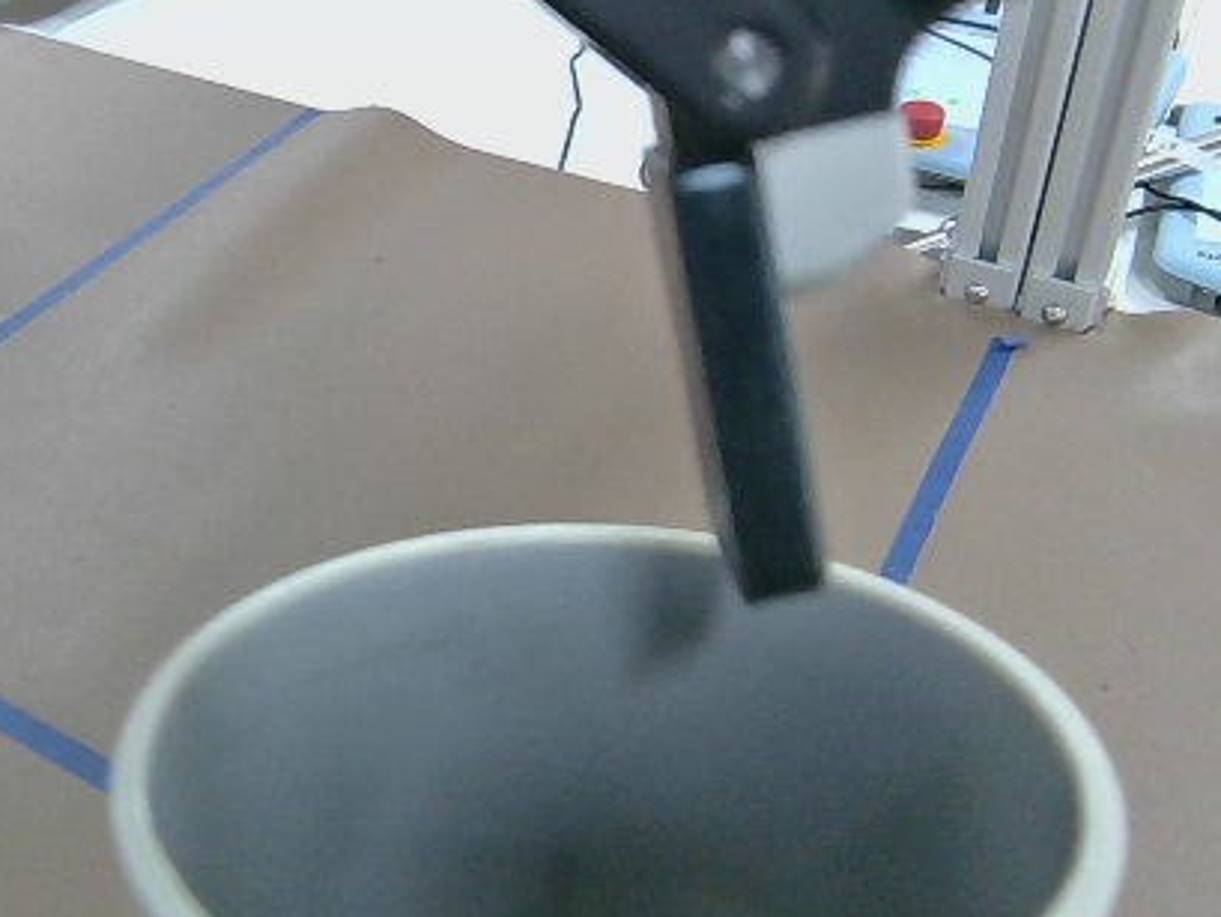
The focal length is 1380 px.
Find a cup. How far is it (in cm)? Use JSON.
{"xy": [511, 784], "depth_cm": 16.2}
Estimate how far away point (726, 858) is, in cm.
15.8
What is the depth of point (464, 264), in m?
0.66
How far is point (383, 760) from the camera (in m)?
0.16
